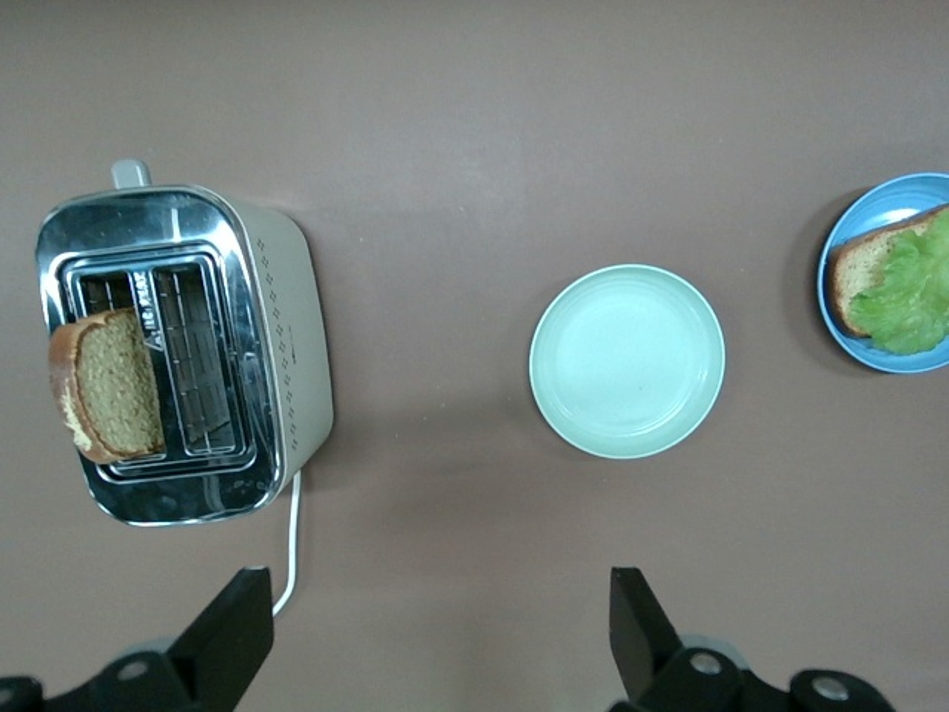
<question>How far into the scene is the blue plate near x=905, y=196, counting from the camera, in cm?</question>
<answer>The distance from the camera to the blue plate near x=905, y=196 is 57.2 cm.</answer>
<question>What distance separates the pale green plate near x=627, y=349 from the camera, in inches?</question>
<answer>From the viewpoint of this photo, the pale green plate near x=627, y=349 is 23.4 in away.</answer>
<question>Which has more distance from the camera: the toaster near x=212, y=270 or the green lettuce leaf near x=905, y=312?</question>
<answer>Seen from the camera, of the green lettuce leaf near x=905, y=312 and the toaster near x=212, y=270 the further one is the green lettuce leaf.</answer>
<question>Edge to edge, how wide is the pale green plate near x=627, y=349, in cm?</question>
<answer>The pale green plate near x=627, y=349 is roughly 19.8 cm across.</answer>
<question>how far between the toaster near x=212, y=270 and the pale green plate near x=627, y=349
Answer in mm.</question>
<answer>The segment joining the toaster near x=212, y=270 and the pale green plate near x=627, y=349 has a length of 395 mm.</answer>
